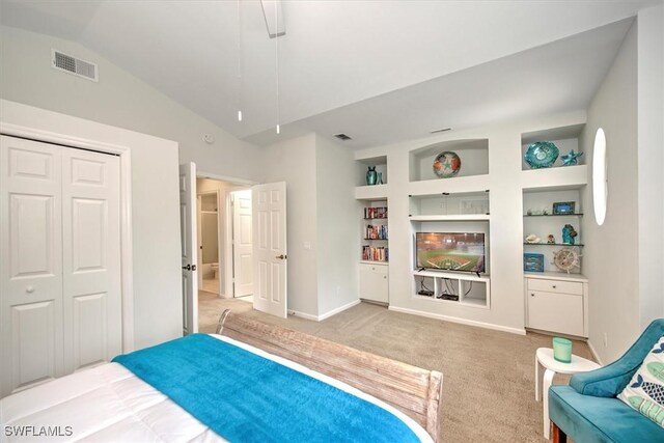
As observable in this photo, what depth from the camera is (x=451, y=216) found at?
12.2 feet

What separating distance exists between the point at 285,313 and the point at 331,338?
0.93 meters

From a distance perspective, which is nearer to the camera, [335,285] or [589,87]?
[589,87]

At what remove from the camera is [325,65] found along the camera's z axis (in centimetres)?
259

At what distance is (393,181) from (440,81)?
6.10ft

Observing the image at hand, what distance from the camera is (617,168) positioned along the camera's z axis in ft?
6.70

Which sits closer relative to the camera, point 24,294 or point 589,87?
point 24,294

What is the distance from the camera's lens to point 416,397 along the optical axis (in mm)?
1115

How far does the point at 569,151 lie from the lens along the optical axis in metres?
3.47

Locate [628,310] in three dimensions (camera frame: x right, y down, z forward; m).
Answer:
(2.04, 0.61, 1.87)

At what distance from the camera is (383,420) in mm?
967

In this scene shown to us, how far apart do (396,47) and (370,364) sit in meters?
2.37

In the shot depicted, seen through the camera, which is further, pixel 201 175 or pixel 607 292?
pixel 201 175

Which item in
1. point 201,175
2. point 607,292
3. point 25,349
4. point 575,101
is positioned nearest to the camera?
point 25,349

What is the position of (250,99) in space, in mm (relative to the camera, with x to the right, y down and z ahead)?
(-961, -1444, 3213)

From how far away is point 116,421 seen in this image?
1004mm

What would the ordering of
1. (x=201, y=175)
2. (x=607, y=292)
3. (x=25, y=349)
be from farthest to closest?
(x=201, y=175)
(x=607, y=292)
(x=25, y=349)

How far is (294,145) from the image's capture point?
405 centimetres

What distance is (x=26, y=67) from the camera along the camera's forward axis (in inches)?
95.2

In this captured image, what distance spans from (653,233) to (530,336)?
2.04 meters

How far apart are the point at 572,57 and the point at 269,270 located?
3.97 meters

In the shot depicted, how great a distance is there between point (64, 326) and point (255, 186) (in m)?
2.70

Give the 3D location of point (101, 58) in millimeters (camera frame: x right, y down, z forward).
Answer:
(-2409, -1699, 2842)
